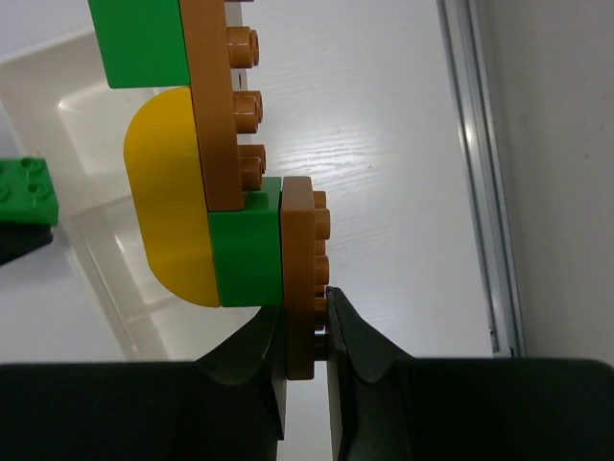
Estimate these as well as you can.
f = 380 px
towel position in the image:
Not found.
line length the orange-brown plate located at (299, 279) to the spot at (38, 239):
162 millimetres.
